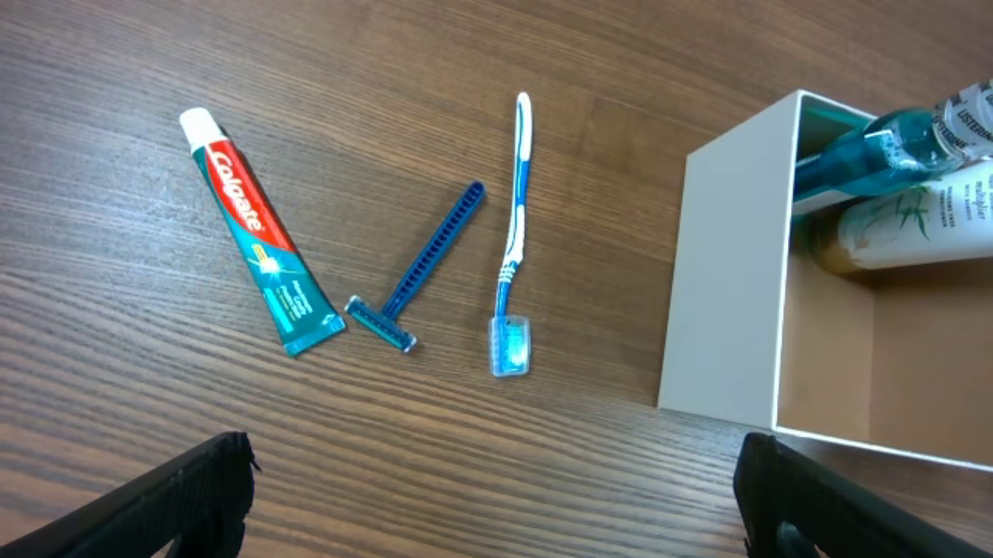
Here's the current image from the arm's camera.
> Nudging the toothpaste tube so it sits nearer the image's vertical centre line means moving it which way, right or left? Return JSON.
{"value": "right"}
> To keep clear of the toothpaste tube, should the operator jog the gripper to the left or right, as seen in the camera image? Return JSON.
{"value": "right"}
